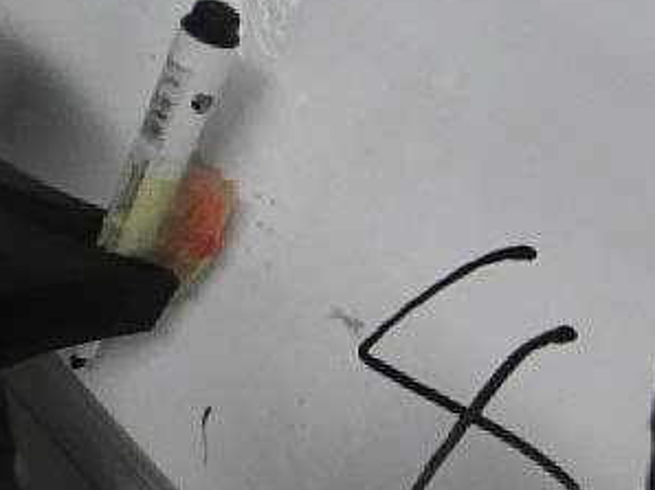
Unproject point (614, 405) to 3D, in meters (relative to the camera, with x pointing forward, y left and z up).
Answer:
(0.265, -0.070, -0.039)

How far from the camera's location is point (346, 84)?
0.981 feet

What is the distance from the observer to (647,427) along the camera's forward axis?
10.29 inches

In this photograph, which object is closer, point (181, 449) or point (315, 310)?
point (315, 310)

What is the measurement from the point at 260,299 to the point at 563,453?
3.79 inches

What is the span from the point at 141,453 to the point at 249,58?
12.6 cm

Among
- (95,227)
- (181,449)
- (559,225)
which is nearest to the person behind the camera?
(559,225)

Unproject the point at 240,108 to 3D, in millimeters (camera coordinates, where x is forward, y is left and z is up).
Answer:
(317, 26, 40)

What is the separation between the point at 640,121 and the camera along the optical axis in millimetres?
258

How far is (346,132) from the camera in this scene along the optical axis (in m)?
0.300

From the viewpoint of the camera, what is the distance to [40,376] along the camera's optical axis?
35.8 centimetres

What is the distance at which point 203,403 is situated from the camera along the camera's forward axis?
327 millimetres

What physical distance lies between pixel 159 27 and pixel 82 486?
147mm

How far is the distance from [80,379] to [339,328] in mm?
98

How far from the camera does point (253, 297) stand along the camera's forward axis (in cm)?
31.7

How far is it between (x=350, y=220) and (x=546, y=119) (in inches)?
2.46

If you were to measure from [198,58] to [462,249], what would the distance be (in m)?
0.085

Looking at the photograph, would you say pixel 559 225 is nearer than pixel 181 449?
Yes

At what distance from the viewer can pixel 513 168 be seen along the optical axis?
0.903 ft

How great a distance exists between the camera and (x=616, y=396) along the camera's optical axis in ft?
0.868

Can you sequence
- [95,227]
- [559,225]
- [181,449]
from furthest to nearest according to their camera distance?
[181,449] > [95,227] > [559,225]

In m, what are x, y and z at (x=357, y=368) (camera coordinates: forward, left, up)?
(0.300, -0.008, -0.034)

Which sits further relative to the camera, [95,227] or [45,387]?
[45,387]
